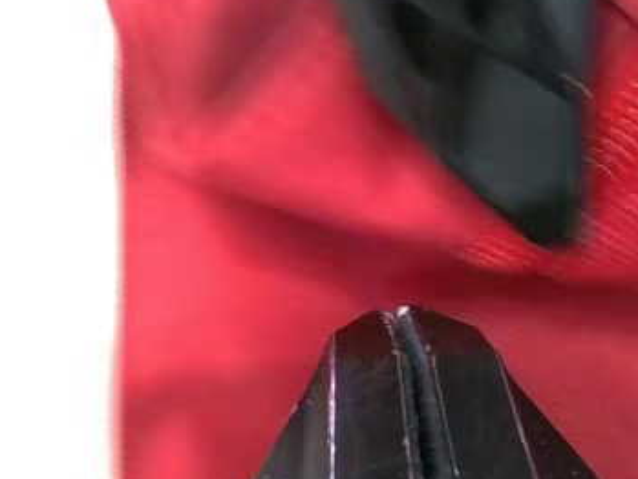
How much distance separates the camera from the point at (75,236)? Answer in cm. 12.3 cm from the camera.
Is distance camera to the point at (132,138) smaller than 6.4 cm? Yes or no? no
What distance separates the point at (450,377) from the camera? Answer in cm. The point at (450,377) sits about 7.1 cm away.
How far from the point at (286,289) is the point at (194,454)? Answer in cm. 2.6 cm
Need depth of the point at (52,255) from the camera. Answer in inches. Looks like 4.8 in.
